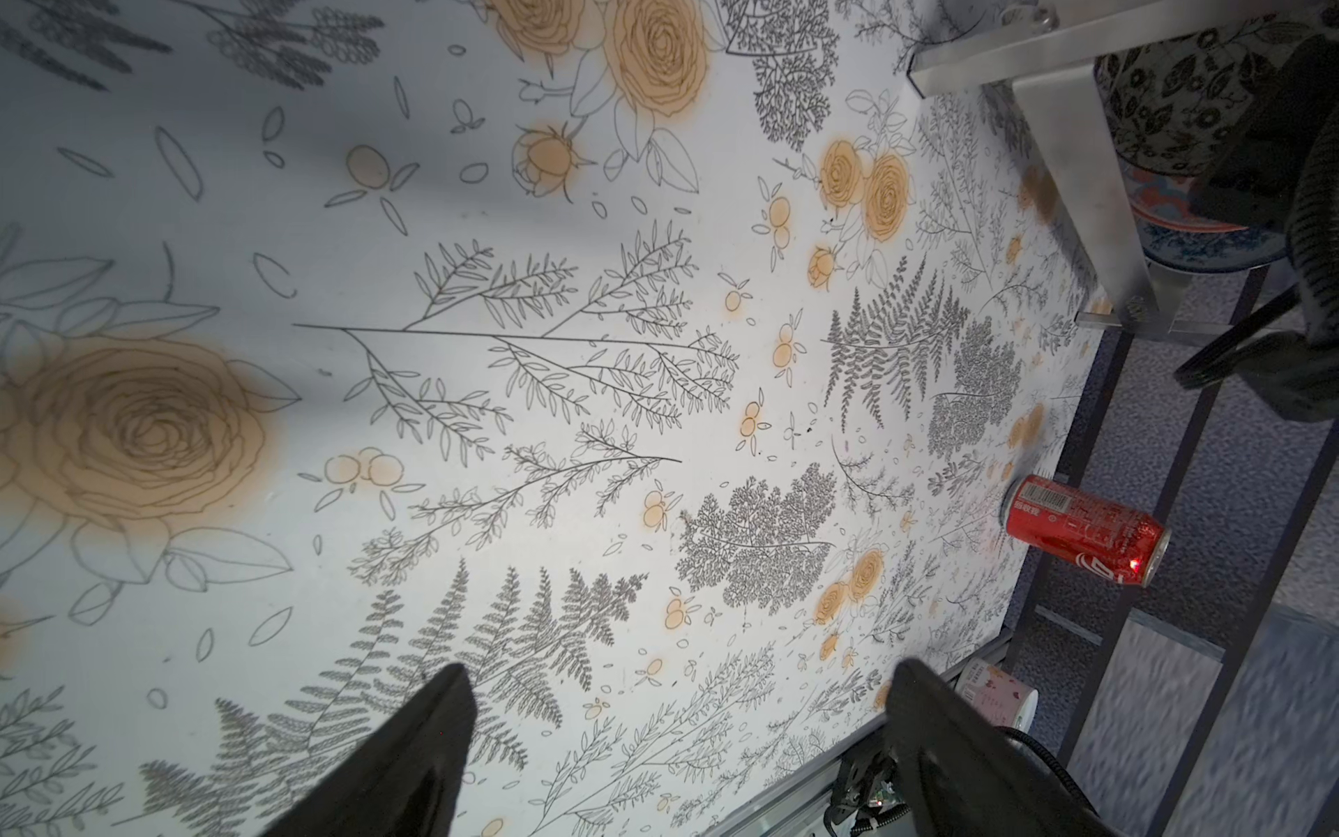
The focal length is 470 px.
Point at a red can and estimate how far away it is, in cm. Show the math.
Location: (1104, 536)
Opposite edges: (1071, 562), (1094, 496)
Size in the image = sqrt((1094 - 1071)^2 + (562 - 496)^2) = 70 px
True size: about 6.1 cm
Depth = focal length * true size / size in the image = 470 * 6.1 / 70 = 41.0 cm
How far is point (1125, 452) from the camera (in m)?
0.585
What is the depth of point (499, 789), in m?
0.197
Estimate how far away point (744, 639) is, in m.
0.275
